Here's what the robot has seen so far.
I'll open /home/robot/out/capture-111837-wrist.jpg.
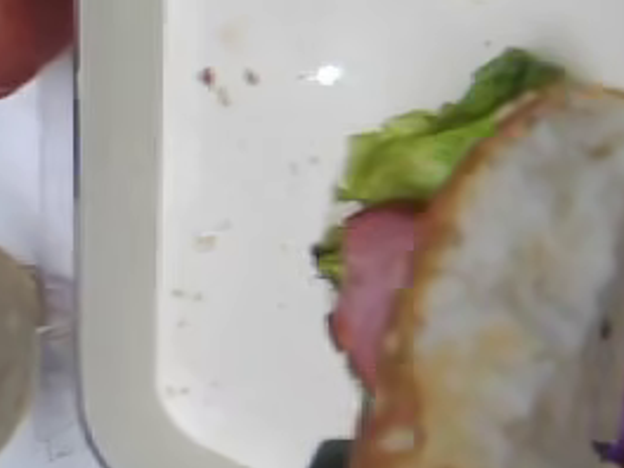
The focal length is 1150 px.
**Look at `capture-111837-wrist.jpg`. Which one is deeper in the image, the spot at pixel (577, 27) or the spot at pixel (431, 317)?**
The spot at pixel (577, 27) is farther.

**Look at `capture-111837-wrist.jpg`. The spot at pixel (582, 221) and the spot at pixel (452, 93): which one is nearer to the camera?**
The spot at pixel (582, 221) is the nearer one.

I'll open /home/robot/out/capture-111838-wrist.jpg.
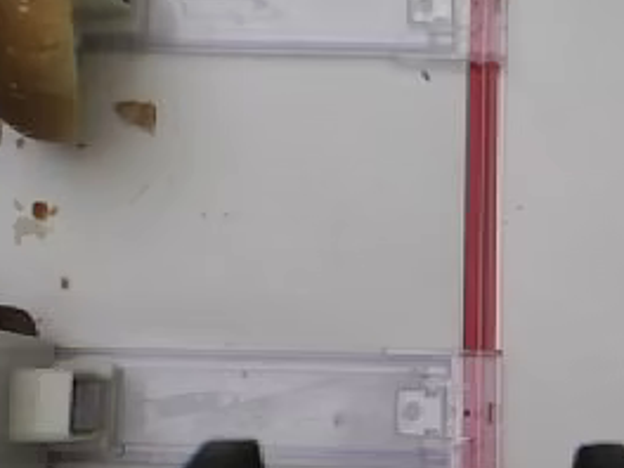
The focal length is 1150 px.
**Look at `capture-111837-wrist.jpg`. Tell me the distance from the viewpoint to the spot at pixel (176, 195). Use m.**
The depth is 0.348 metres.

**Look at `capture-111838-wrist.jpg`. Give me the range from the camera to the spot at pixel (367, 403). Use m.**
Approximately 0.355 metres.

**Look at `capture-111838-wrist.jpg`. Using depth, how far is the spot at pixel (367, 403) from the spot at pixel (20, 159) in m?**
About 0.135 metres, straight-line.

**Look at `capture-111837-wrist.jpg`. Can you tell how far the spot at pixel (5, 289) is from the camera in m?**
Approximately 0.376 metres.

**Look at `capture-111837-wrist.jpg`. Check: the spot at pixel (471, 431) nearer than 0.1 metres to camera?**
Yep.

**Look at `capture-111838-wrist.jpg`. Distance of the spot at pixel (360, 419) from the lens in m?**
It's 0.355 metres away.

